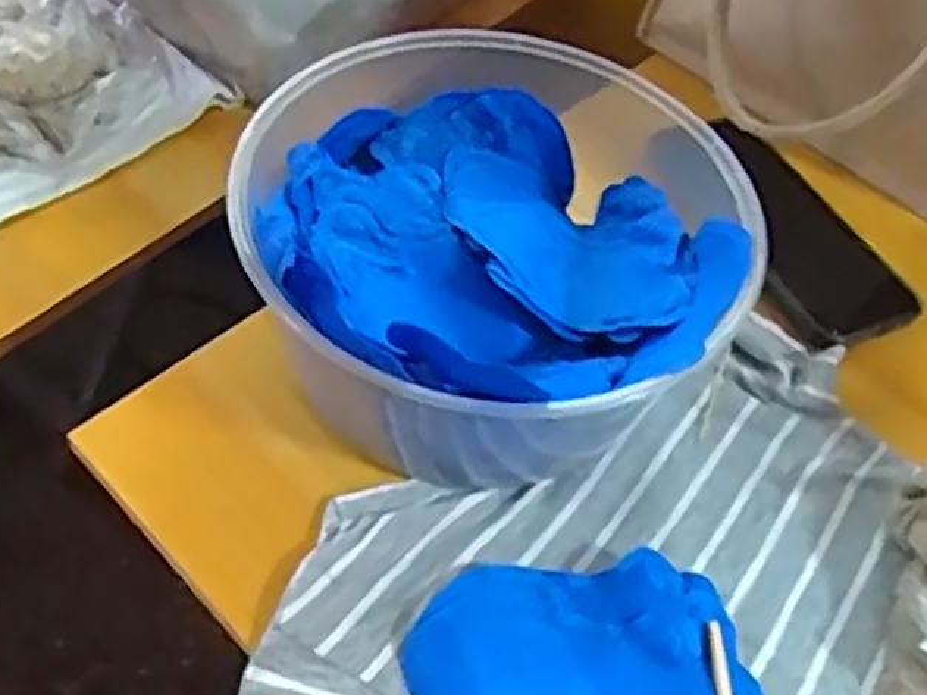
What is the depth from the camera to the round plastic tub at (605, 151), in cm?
46.8
